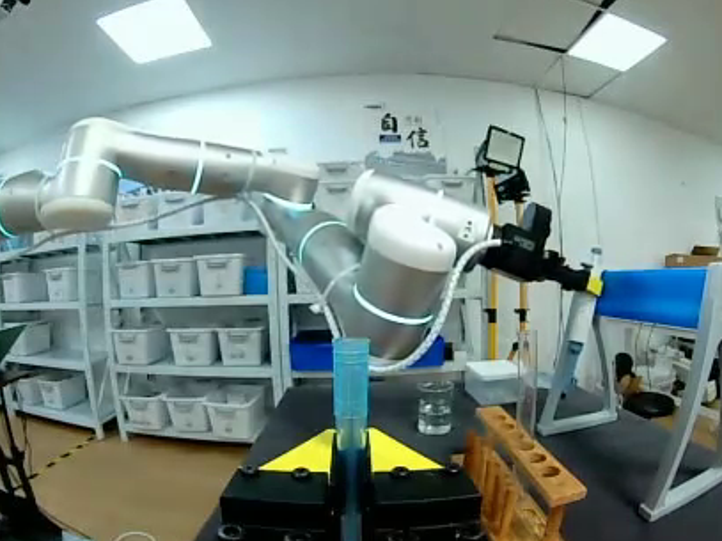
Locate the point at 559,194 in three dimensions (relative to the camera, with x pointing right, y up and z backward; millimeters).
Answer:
(1563, 624, -2623)

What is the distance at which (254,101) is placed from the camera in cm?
261.8

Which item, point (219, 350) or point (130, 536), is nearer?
point (130, 536)

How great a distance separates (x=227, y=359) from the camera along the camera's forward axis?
209.9cm

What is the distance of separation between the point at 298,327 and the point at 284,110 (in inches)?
63.46

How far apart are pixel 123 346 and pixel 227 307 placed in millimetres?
795

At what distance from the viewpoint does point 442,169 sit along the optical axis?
8.560ft

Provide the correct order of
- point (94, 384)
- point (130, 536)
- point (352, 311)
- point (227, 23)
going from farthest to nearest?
point (94, 384) > point (227, 23) > point (130, 536) > point (352, 311)

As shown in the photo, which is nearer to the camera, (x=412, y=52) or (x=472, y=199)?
(x=472, y=199)

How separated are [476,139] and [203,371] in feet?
8.181

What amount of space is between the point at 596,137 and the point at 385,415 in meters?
3.195

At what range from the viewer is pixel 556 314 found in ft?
8.392

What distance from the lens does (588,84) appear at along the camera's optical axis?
247.0cm

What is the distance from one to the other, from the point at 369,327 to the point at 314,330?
83.95 inches

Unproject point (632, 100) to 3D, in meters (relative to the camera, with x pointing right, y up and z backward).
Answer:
(2.500, 1.629, -2.524)

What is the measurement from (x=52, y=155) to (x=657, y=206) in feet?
18.801

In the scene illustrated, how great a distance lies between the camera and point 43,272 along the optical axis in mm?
2183

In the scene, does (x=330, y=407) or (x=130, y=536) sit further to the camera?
(x=130, y=536)

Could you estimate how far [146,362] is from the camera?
6.613 ft

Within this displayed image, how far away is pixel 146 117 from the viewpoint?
8.518 ft

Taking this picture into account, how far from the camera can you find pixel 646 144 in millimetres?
2684

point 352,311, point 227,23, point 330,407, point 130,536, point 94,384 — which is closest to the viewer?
point 352,311

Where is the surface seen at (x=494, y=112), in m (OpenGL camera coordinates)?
(1.048, 1.262, -2.652)
